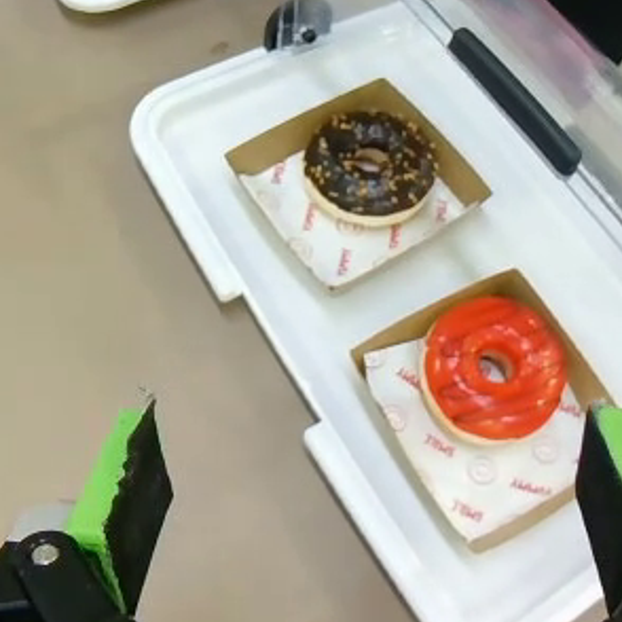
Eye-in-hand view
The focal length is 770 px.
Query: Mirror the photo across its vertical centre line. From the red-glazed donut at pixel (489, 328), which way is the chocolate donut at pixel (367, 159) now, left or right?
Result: right
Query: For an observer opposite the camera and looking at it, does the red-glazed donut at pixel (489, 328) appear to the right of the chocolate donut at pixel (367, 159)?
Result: no
